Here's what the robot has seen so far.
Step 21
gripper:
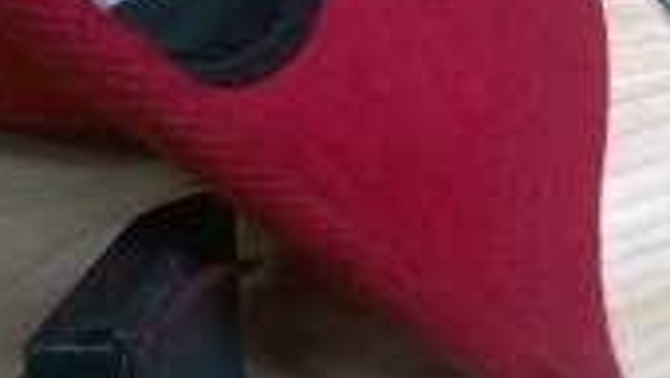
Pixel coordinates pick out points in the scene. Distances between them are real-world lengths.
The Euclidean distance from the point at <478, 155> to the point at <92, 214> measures three inches.
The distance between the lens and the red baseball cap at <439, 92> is seven inches.
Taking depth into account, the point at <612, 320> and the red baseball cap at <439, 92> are two inches apart.
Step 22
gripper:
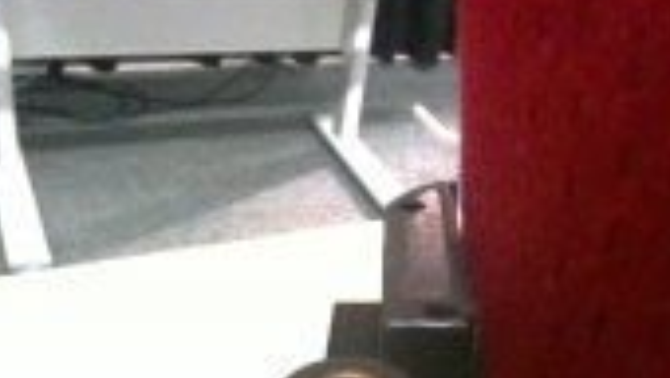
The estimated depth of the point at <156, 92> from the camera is eighty-five inches.
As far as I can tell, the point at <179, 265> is twenty-two inches from the camera.
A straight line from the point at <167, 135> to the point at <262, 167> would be ten inches long.
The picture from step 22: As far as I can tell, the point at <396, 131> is eighty-four inches from the camera.
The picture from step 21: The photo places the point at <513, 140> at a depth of seven inches.
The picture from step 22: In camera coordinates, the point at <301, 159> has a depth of seventy-six inches.
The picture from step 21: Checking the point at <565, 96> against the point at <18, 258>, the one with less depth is the point at <18, 258>.
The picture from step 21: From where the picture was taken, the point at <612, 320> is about seven inches away.
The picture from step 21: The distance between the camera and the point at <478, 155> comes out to seven inches.
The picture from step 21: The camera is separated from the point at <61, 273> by six inches.
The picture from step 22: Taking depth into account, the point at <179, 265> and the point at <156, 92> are sixty-five inches apart.
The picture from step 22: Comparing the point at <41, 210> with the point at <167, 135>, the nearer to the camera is the point at <41, 210>.
